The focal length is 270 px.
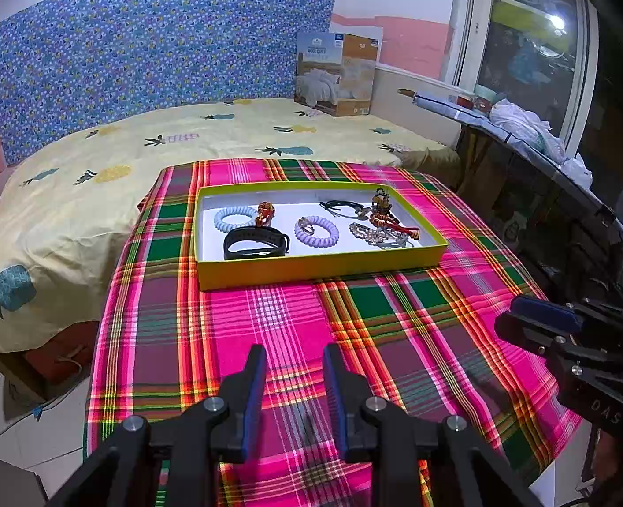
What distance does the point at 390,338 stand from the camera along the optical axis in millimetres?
221

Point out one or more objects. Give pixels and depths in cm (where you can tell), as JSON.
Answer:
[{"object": "pale blue coil hair tie", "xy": [235, 218]}, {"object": "cardboard bedding box", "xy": [336, 73], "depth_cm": 123.2}, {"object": "cluttered shelf", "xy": [517, 124]}, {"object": "dark cord bracelet", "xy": [343, 208]}, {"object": "lilac coil hair tie", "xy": [316, 231]}, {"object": "beaded chain", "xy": [374, 234]}]

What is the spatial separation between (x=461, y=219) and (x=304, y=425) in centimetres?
44.0

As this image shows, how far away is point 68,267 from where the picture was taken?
13.68 inches

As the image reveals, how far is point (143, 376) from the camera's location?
0.505 feet

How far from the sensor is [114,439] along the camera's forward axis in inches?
1.86

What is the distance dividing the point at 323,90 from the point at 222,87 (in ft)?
1.845

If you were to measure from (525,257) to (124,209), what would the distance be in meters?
1.033

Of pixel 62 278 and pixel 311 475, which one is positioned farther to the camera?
pixel 62 278

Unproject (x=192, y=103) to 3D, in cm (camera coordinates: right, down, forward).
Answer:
(-60.8, -81.8, 118.7)

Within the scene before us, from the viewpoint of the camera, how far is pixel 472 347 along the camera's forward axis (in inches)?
8.81

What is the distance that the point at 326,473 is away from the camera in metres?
0.128

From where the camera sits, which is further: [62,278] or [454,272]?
[62,278]

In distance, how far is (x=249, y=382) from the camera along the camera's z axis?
86mm

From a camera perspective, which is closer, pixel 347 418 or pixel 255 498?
pixel 347 418

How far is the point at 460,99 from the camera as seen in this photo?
0.749 meters

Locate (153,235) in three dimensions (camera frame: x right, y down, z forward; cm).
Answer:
(-18.1, -2.5, 27.5)

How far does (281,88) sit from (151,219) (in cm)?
154.2
